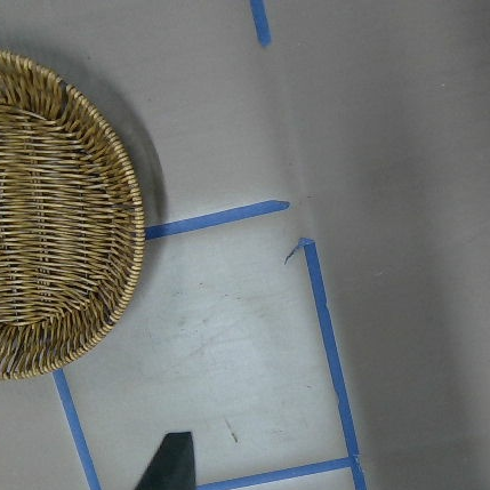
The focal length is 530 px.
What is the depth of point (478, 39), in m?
0.396
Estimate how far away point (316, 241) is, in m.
0.426
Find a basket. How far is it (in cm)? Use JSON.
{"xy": [35, 182], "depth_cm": 40.8}
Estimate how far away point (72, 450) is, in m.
0.461
